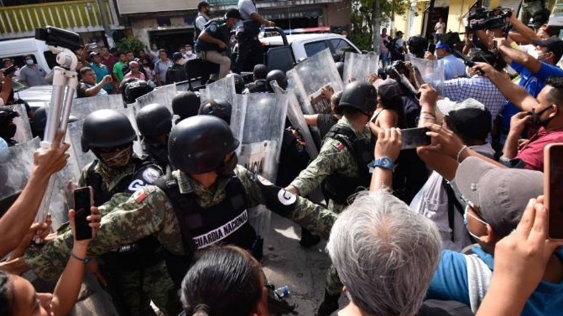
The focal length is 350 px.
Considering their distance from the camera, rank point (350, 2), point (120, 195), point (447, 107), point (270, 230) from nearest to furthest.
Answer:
point (120, 195) < point (447, 107) < point (270, 230) < point (350, 2)

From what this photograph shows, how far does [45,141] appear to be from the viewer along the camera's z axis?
1.53 m

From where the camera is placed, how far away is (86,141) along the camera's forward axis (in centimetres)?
219

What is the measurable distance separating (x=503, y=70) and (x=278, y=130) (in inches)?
94.3

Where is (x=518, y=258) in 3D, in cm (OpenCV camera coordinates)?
(59, 25, 87)

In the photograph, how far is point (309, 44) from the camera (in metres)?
6.27

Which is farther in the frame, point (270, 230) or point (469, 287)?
point (270, 230)

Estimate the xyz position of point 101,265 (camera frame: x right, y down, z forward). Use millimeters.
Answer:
(-1084, 643, 2114)

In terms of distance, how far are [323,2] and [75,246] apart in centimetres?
1620

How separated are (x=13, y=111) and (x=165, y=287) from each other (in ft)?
6.03

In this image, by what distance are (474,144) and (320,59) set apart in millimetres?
2305

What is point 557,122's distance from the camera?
201 centimetres

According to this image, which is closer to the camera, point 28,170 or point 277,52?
point 28,170

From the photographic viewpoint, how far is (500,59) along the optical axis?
10.6 ft

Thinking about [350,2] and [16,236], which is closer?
[16,236]

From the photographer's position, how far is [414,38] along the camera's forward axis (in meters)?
5.15

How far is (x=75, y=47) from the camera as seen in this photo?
5.32 ft

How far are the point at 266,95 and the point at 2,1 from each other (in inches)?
733

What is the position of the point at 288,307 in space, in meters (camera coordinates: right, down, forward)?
(0.03, 0.66, 1.57)

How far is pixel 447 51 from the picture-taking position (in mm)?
4532

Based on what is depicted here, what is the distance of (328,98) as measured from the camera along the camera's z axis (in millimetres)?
3766

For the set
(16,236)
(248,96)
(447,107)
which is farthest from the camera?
(248,96)

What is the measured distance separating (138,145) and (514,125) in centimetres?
328
